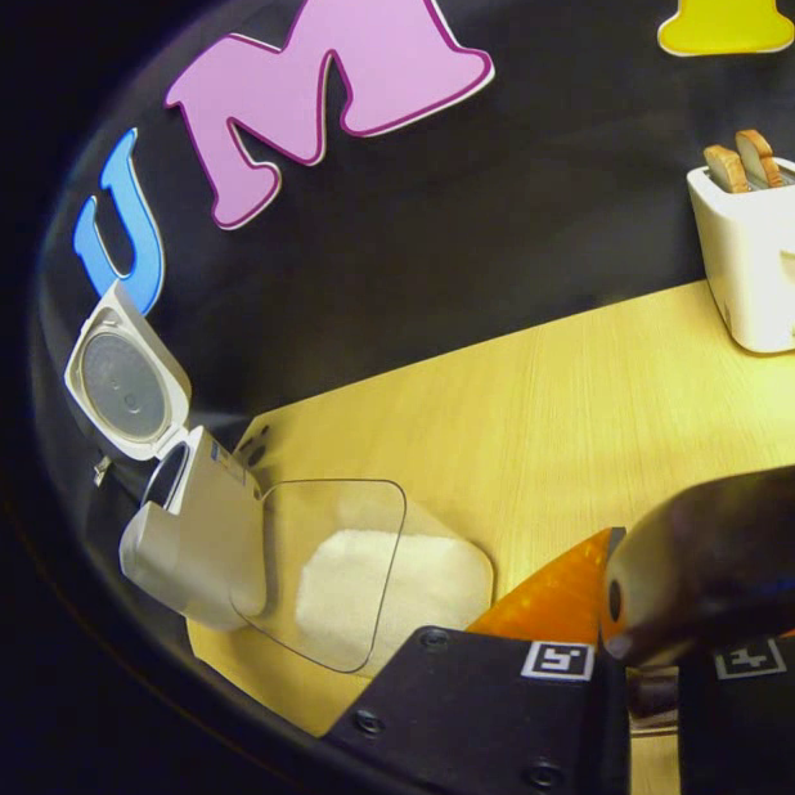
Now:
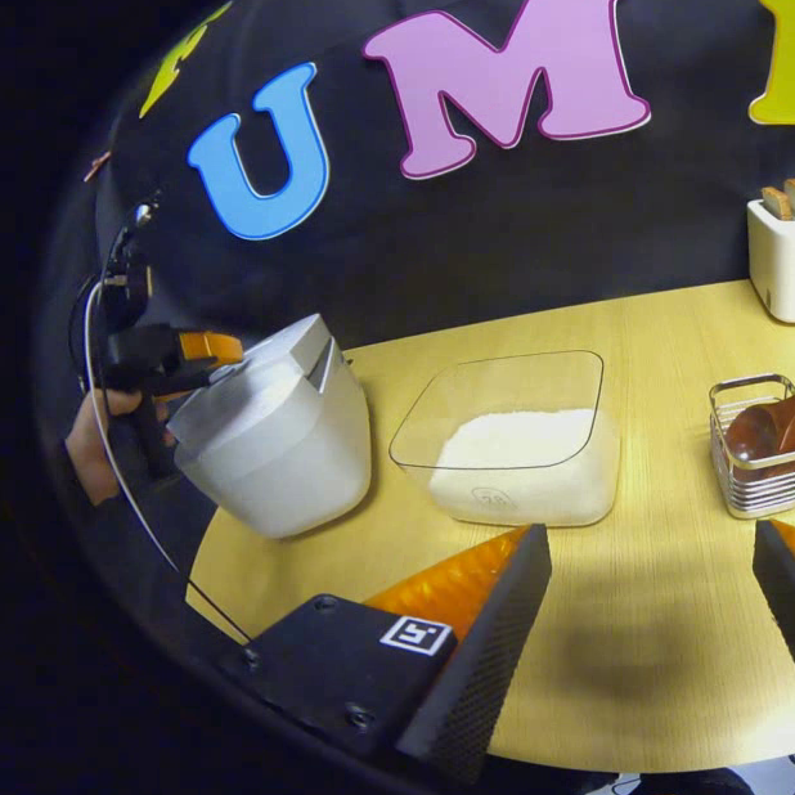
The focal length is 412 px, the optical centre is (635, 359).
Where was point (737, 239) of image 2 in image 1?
[683, 225]
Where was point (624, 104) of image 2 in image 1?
[452, 64]
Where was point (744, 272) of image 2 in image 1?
[698, 270]
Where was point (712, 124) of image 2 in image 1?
[608, 66]
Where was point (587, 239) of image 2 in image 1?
[461, 260]
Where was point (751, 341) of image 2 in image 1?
[705, 388]
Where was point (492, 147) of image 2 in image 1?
[296, 168]
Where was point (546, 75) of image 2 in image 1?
[337, 58]
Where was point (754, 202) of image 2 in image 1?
[695, 172]
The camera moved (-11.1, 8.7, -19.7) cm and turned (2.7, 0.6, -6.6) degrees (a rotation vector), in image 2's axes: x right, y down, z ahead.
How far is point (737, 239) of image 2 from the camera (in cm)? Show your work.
In image 1: (683, 225)
Lens distortion: too large to triangulate
Estimated depth ≈ 67.7 cm
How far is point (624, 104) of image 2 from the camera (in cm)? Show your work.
In image 1: (452, 64)
Lens distortion: too large to triangulate
Estimated depth ≈ 45.7 cm
